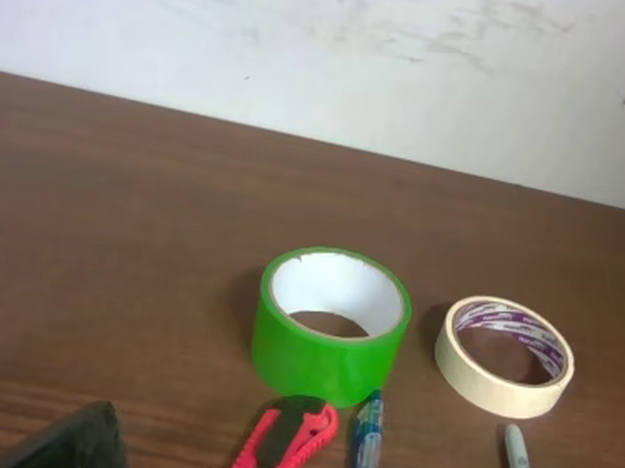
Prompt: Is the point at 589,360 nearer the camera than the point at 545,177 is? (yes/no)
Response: Yes.

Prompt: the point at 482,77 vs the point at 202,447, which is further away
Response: The point at 482,77.

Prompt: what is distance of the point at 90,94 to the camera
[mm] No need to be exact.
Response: 606 millimetres.

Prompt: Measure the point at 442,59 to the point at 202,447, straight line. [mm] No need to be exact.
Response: 450 millimetres.

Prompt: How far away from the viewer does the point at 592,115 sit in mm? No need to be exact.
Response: 579 millimetres.

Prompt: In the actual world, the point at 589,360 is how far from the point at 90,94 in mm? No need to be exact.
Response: 551 millimetres.

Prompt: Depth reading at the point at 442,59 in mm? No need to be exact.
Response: 561 millimetres.

